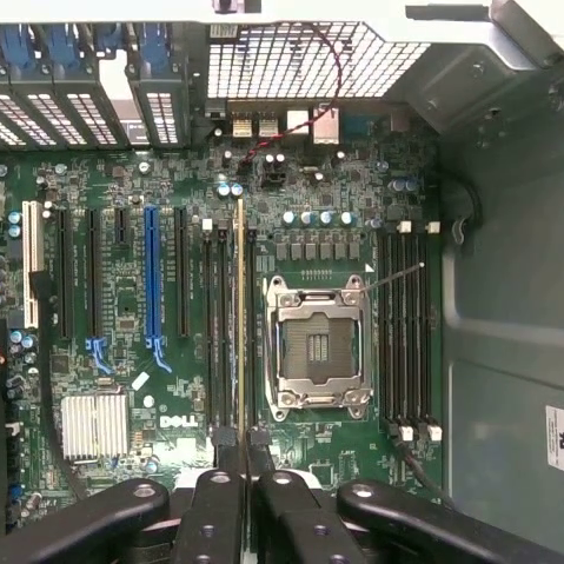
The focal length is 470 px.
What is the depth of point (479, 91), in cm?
23.2
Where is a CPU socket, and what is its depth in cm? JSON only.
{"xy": [317, 339], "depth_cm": 32.9}
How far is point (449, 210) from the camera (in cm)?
32.7
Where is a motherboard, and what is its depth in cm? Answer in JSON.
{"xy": [214, 272], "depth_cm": 32.7}
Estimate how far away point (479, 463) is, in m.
0.295
